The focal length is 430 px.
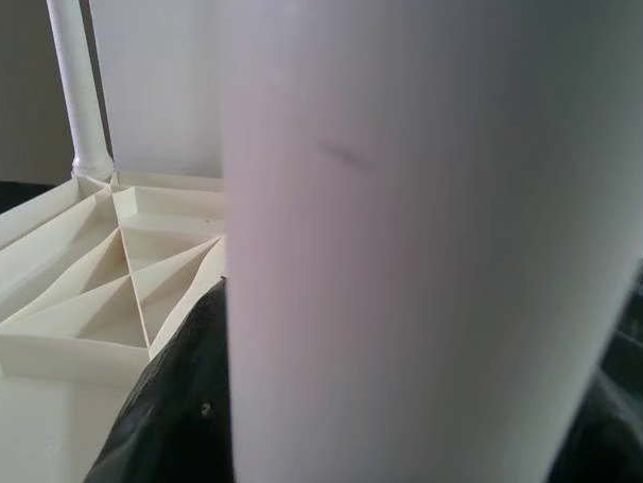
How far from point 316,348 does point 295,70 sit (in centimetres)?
4.0

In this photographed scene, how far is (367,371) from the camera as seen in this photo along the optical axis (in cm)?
6.2

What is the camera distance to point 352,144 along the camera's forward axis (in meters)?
0.06

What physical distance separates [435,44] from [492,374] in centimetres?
4.6

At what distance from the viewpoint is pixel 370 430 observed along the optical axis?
6.5 cm

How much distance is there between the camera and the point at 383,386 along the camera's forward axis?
0.205 feet

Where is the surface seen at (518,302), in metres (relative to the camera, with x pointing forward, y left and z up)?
(0.061, -0.028, -0.009)

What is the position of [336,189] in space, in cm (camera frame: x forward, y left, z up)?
(6.0, -0.2, 0.7)

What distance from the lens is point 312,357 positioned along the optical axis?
2.56 inches

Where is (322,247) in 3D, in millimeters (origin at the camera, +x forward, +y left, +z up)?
(62, 0, -1)

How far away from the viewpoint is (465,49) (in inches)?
1.96

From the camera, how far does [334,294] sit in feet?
0.20

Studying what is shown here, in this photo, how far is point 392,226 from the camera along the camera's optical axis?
57 mm

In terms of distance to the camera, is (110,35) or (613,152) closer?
(613,152)

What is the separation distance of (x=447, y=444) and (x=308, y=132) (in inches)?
2.01

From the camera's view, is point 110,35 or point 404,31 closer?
point 404,31

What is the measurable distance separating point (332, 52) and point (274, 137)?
15mm

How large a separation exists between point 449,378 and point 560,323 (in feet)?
0.07

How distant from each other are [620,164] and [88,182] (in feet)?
1.84

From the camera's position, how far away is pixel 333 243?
0.06 meters
